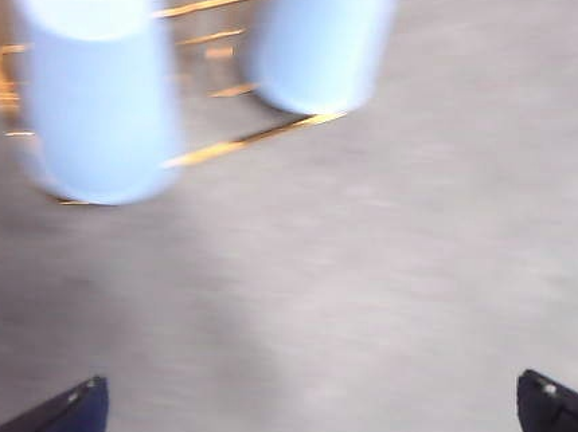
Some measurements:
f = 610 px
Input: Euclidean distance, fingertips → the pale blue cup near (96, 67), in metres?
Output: 0.215 m
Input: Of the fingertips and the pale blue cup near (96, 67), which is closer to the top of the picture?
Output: the pale blue cup near (96, 67)
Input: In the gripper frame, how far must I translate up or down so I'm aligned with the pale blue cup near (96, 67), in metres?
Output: up by 0.061 m
